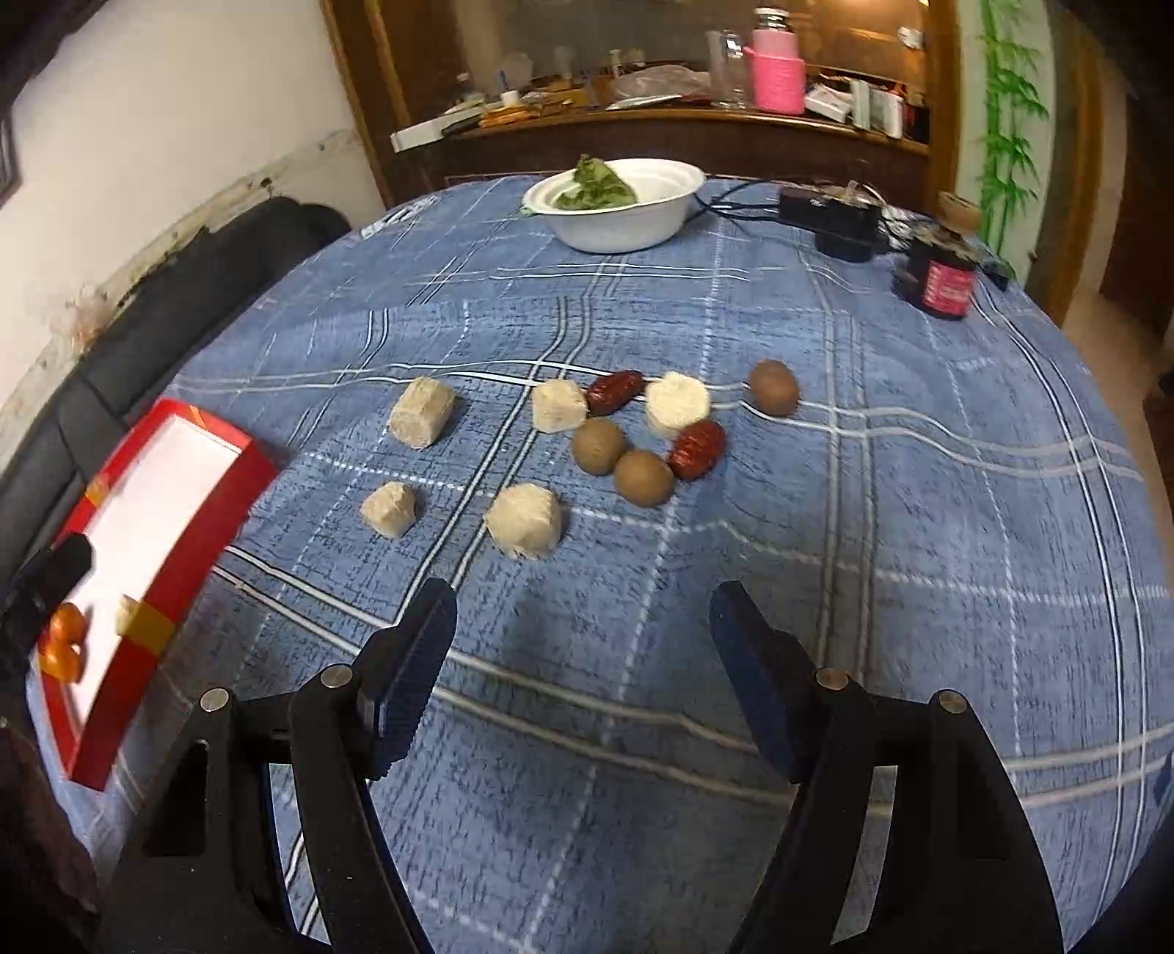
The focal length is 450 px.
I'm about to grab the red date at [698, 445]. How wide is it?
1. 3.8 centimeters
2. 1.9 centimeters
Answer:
2.
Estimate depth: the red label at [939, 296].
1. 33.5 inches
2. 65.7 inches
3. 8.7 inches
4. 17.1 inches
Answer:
3.
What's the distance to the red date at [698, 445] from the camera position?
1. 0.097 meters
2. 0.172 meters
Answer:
2.
